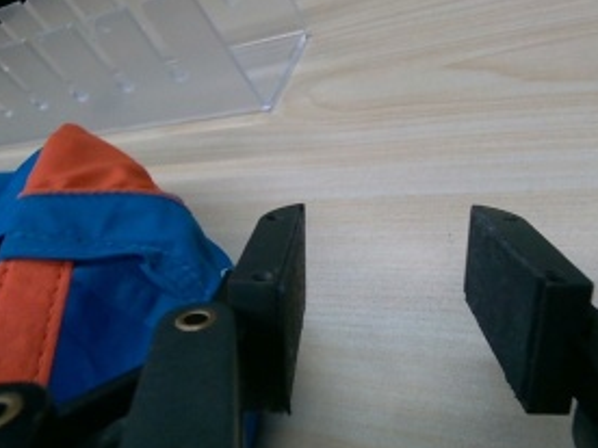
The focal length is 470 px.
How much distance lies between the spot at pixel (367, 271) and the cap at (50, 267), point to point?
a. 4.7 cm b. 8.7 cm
b
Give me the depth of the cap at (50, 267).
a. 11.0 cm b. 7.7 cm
a
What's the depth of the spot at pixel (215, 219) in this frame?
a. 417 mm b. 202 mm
b
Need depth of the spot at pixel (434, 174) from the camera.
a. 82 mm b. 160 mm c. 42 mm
b
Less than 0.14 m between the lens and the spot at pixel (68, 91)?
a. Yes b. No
b
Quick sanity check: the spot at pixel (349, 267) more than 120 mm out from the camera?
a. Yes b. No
a
